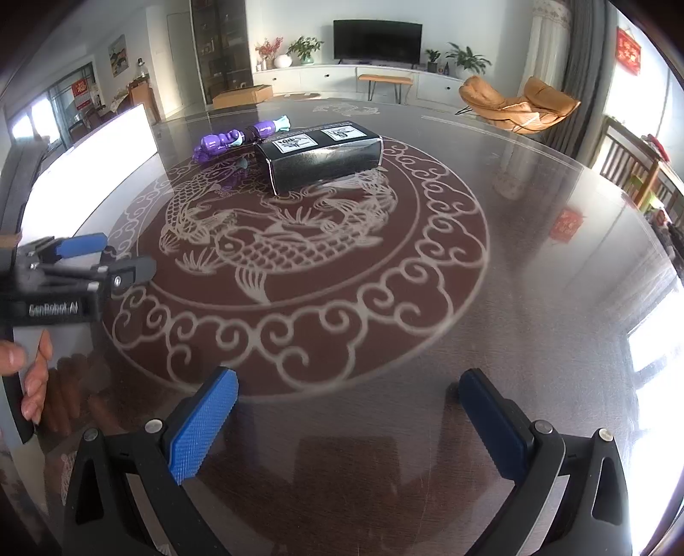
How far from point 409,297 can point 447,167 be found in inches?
7.15

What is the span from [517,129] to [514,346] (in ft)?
6.249

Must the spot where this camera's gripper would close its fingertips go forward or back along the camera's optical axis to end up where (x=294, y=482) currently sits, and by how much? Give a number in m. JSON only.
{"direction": "back", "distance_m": 0.038}

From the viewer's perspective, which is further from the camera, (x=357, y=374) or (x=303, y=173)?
(x=303, y=173)

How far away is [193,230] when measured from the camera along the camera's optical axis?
18.4 centimetres

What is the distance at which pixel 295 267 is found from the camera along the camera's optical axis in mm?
159

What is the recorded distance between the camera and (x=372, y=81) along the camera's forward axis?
1973 millimetres

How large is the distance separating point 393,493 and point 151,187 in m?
0.370

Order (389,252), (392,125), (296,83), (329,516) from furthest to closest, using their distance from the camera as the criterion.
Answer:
(296,83) > (392,125) > (389,252) > (329,516)

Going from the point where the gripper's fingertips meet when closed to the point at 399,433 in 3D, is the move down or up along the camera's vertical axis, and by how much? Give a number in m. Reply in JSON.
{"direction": "down", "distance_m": 0.026}

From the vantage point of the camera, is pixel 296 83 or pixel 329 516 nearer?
pixel 329 516

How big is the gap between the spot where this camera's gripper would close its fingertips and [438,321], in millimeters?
54

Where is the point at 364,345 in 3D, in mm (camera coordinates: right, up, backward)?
(9, -26, -130)

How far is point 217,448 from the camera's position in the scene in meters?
0.097

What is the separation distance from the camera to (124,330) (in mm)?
130

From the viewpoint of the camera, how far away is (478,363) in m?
0.122

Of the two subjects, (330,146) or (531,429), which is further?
(330,146)

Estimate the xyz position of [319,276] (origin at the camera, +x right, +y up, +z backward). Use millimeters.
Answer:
(-16, 10, -156)

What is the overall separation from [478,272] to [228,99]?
314.9 centimetres

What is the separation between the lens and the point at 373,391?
0.116 metres

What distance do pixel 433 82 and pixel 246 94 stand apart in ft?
6.184

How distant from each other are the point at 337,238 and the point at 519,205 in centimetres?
18.7

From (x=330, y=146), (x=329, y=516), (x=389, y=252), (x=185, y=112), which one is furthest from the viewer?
(x=185, y=112)

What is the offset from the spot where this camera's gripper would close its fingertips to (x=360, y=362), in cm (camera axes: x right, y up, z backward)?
(0.6, 0.3, 0.5)

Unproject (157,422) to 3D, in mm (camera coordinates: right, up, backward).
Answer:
(-62, -43, -63)

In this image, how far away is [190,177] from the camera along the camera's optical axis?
242 mm

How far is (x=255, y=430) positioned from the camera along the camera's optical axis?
0.341 feet
